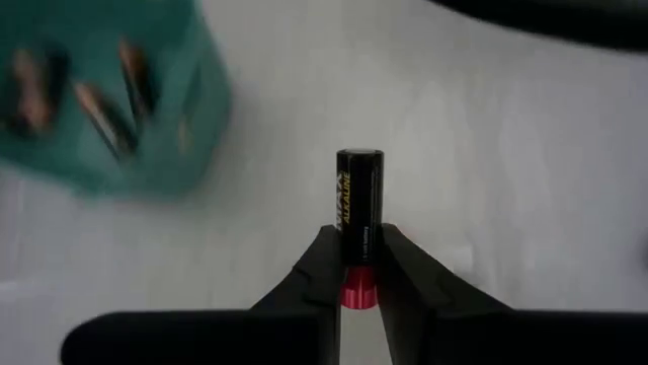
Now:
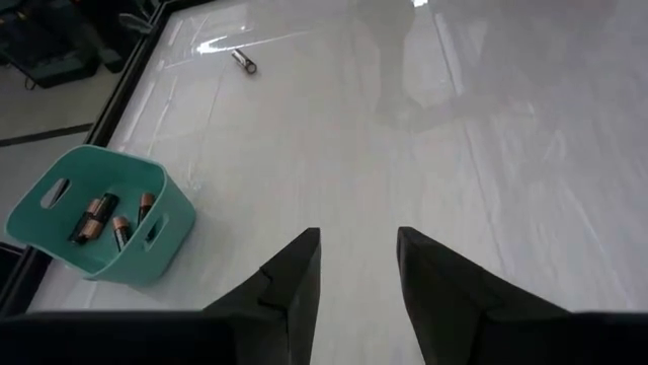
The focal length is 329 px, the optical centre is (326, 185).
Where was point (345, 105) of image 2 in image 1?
out of view
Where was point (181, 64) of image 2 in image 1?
out of view
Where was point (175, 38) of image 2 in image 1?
out of view
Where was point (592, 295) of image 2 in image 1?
out of view
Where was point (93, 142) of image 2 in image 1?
out of view
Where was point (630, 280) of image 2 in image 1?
out of view
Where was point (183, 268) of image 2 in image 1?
[237, 166]
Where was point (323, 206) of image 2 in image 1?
[458, 60]
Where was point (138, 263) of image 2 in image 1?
[171, 162]
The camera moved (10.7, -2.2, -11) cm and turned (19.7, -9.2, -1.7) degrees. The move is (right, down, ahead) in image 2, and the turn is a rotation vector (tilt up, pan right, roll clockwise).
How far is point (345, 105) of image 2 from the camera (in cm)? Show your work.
Match in image 1: out of view, so can't triangulate
Estimated depth: about 34.9 cm
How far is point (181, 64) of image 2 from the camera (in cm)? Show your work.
Match in image 1: out of view, so can't triangulate
Estimated depth: about 47.8 cm
